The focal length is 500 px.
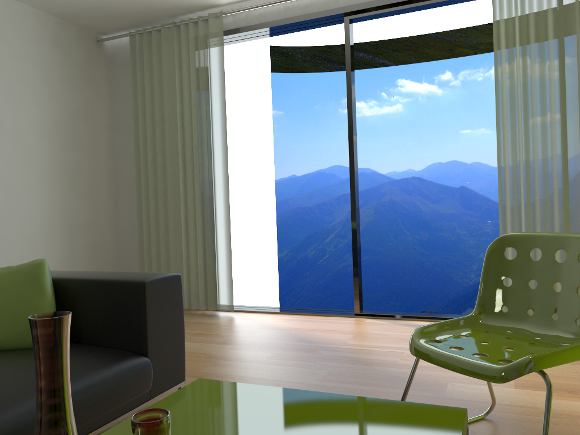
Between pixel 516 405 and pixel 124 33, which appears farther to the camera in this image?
pixel 124 33

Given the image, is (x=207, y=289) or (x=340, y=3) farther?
(x=207, y=289)

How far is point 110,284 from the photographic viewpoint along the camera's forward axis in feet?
6.57

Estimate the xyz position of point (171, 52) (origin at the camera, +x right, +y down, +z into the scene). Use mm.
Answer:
(-1064, -1480, 4504)

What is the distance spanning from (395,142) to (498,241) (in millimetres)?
8335

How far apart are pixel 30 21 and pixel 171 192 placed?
70.7 inches

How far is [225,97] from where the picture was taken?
4271mm

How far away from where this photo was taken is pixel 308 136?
10.2m

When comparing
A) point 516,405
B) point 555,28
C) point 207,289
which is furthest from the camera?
point 207,289

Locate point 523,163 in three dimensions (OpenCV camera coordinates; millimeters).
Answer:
(1573, -365, 3389)

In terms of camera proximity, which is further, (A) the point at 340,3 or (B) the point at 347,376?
(A) the point at 340,3

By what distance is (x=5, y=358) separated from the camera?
1.79 meters

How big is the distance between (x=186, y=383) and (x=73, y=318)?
76 cm

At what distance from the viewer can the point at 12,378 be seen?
5.16 ft

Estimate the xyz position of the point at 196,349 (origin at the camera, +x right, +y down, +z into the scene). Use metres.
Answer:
(-0.60, 0.85, 3.23)

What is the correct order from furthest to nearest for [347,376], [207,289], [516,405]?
1. [207,289]
2. [347,376]
3. [516,405]

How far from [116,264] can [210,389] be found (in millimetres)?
3778

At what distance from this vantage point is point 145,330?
76.5 inches

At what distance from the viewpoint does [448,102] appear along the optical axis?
9.62 metres

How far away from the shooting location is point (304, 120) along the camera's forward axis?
33.5ft

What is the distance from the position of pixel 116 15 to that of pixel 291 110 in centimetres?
601

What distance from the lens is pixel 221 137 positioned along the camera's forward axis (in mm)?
4324

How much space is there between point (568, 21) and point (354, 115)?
159 centimetres
